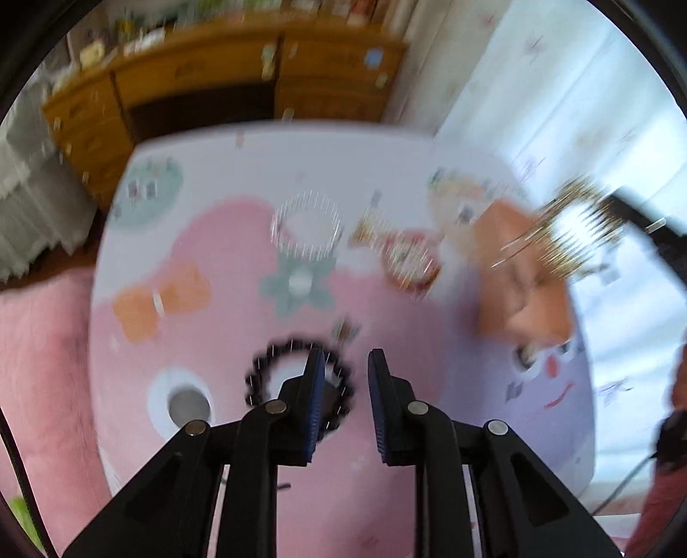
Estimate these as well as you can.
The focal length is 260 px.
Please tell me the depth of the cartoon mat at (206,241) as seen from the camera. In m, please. 0.237
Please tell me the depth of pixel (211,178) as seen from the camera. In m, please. 0.263
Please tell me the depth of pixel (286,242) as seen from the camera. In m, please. 0.252
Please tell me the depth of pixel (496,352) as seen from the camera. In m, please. 0.254
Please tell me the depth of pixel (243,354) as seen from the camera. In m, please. 0.209
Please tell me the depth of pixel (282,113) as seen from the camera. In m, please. 0.662
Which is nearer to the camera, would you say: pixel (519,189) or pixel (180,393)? pixel (180,393)
